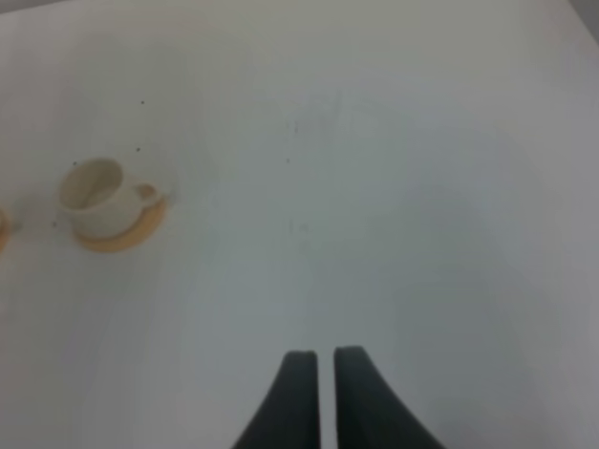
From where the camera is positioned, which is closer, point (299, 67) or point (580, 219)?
point (580, 219)

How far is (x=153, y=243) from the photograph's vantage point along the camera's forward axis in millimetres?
358

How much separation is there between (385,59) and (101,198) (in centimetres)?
22.5

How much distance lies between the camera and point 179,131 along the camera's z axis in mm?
417

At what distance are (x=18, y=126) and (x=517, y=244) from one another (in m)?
0.373

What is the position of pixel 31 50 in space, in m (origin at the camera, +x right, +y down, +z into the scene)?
(-0.237, -0.154, 0.514)

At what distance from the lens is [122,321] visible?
32.6 centimetres

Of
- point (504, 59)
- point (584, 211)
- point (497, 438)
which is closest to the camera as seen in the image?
point (497, 438)

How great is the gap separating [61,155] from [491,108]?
0.303 meters

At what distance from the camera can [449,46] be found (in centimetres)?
42.6

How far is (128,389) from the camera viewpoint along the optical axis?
0.986 feet

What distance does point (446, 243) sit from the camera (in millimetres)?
324

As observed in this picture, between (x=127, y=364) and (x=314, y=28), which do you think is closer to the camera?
(x=127, y=364)

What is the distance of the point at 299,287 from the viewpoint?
1.053 ft

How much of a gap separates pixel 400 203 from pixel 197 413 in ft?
0.541

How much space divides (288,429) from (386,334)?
0.218m

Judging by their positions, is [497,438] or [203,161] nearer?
[497,438]

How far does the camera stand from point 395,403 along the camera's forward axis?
9.0 centimetres

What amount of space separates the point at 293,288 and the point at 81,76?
0.282 meters

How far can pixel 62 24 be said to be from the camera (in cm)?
53.1

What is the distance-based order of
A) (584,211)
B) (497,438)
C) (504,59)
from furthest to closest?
(504,59) > (584,211) > (497,438)

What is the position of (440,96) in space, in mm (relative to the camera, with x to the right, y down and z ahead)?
(96, -88, 396)

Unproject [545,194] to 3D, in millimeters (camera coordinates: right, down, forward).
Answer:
(141, -17, 334)
